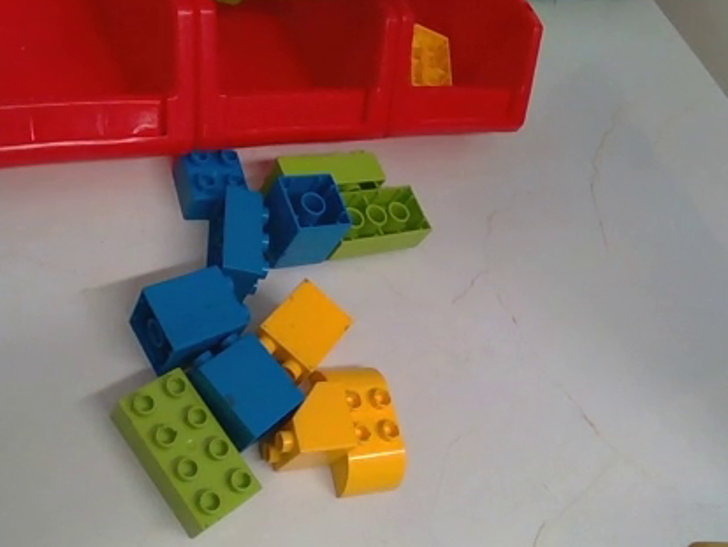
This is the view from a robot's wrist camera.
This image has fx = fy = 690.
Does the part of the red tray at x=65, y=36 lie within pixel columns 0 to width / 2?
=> Yes
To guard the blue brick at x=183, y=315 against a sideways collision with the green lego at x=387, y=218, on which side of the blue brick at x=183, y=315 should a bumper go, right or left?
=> Right
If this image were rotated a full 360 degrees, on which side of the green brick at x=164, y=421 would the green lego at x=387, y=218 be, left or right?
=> Right
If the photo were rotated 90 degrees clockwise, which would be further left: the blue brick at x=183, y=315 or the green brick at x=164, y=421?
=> The green brick
